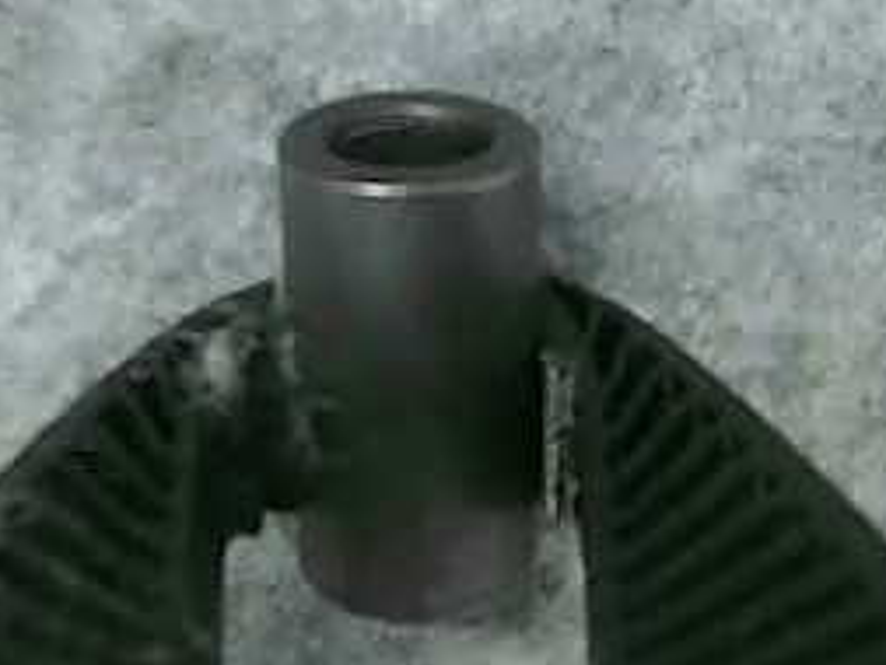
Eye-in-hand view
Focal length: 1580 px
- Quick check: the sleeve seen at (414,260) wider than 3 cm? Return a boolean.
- false
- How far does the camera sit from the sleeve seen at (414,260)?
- Close to 106 mm.
